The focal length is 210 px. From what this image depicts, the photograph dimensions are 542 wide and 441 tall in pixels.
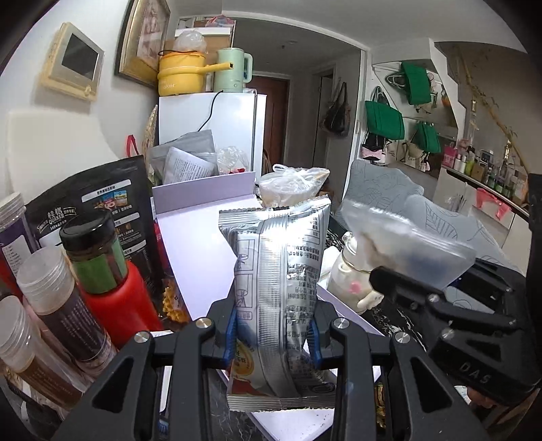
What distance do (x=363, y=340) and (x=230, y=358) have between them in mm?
51

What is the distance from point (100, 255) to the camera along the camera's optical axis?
15.8 cm

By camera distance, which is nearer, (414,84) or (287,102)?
(414,84)

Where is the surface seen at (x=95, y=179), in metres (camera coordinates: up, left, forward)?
(0.073, 0.252, 0.215)

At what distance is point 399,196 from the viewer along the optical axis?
28.59 inches

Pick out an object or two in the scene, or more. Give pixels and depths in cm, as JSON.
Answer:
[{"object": "silver snack packet", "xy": [278, 282], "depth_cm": 8.3}]

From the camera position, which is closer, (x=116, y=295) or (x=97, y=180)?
(x=116, y=295)

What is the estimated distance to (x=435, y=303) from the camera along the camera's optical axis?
0.259 ft

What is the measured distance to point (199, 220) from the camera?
37.9cm

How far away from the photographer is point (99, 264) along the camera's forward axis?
0.516ft

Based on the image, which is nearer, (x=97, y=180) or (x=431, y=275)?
(x=431, y=275)

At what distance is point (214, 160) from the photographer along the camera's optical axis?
0.51m

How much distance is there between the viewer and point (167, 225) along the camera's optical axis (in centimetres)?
35.0

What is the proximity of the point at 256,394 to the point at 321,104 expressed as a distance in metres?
3.24

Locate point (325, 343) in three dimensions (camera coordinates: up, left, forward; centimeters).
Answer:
(-4.4, -2.1, 7.0)

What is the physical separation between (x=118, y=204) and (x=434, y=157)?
9.549 feet

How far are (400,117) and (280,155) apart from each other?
2.62 metres

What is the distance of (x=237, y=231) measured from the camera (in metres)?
0.10
